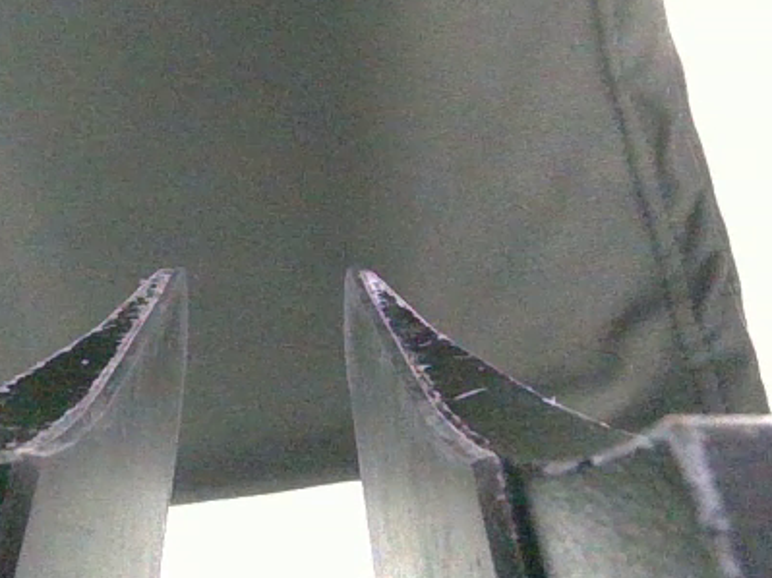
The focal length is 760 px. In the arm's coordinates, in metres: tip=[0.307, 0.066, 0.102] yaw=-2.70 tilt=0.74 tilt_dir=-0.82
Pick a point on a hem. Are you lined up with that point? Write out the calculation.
Hem: pixel (649, 157)
Spot straight below the gripper: (353, 190)
Offset right in the image ≈ 0.083 m
Offset up in the image ≈ 0.013 m
Image right, in the arm's axes = (cos(yaw), sin(yaw)) = (cos(-2.70), sin(-2.70)) = (-0.904, -0.427)
Image up, in the arm's axes = (-sin(yaw), cos(yaw)) = (0.427, -0.904)
Move = offset right · image right + offset up · image up = 0.083 · (-0.904, -0.427) + 0.013 · (0.427, -0.904) = (-0.069, -0.047) m
Target = tip + move = (0.307, 0.066) + (-0.069, -0.047) = (0.238, 0.019) m
Distance to move = √((-0.069)² + (-0.047)²) = 0.083 m
Lined up (within 0.02 m)? 0.083 ≥ 0.02, so no
